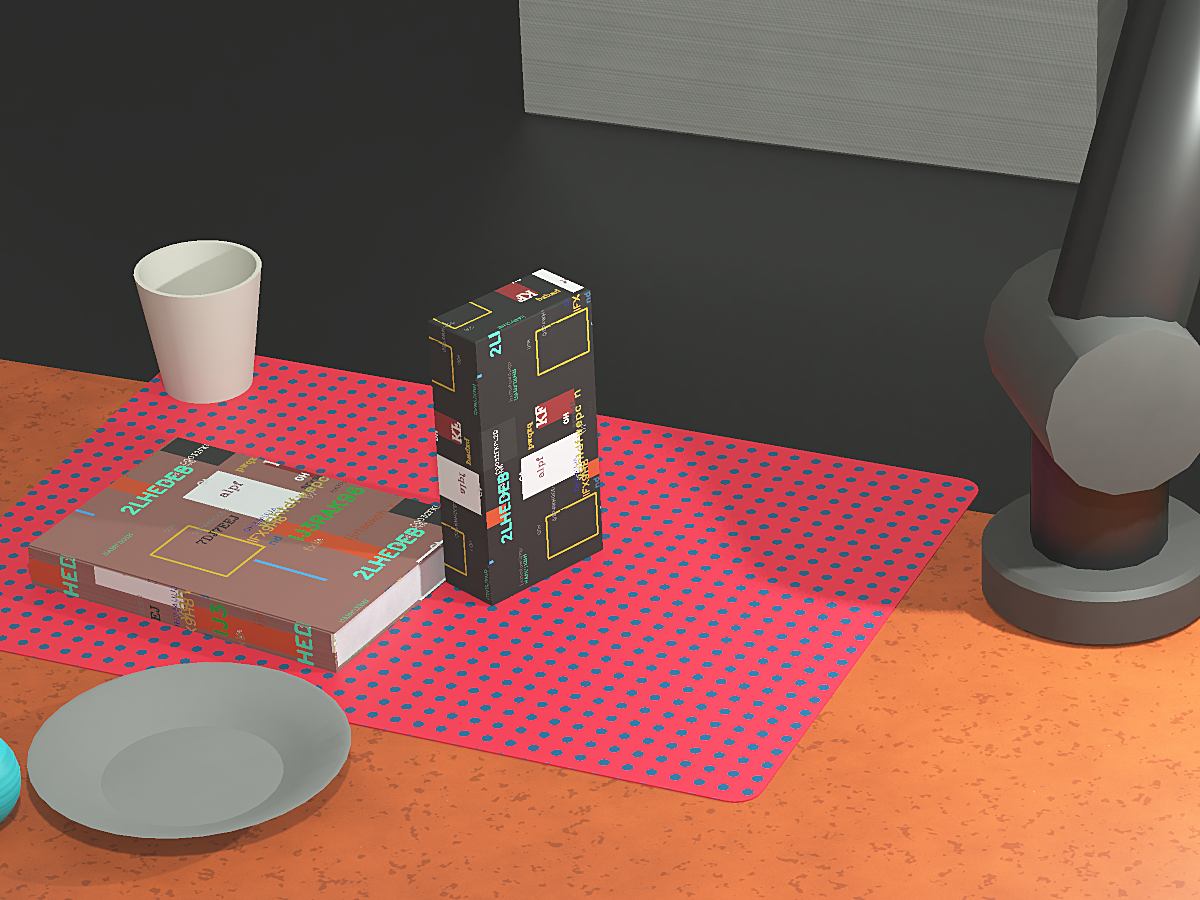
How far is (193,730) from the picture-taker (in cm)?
238.2

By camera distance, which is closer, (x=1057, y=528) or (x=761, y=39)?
(x=1057, y=528)

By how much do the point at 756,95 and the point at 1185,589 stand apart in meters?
2.48

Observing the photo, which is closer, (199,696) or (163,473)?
(199,696)

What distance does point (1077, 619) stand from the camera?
7.924 feet

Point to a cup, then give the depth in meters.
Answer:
(202, 317), 2.679 meters

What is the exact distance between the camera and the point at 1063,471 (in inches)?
94.82

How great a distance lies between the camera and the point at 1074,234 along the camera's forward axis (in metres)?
2.37

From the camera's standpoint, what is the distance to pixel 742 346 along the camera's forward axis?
446.0cm

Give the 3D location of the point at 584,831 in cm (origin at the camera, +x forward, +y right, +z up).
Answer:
(228.7, -0.8, -19.9)

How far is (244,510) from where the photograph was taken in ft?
8.35

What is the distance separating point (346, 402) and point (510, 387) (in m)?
0.29

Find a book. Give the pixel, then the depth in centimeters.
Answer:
[248, 553], 250.1 centimeters

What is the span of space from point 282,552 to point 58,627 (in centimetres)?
13.4

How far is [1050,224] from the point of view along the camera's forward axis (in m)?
4.68

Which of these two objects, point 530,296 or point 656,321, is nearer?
point 530,296

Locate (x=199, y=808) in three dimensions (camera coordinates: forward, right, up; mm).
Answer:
(2314, -212, -189)

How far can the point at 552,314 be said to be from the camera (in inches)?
96.14

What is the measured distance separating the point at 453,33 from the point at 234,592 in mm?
2787
